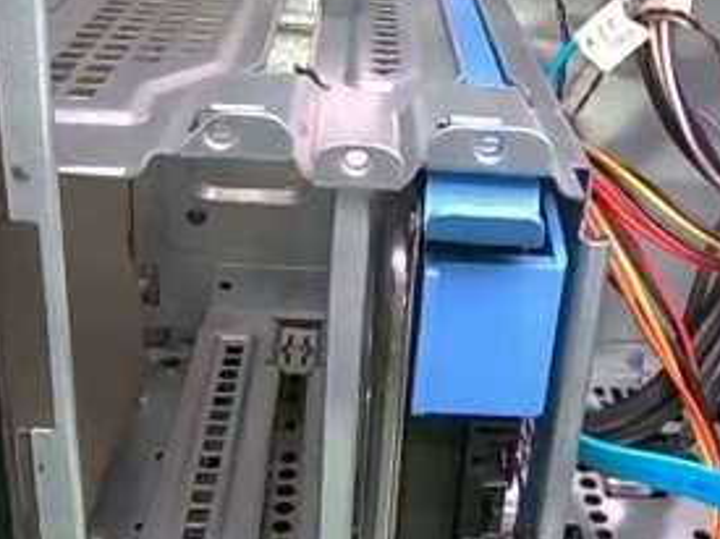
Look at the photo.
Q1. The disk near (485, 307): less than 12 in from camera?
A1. Yes

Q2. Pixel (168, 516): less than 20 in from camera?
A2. Yes

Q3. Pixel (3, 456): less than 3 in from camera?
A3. No

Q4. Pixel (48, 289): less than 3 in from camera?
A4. No

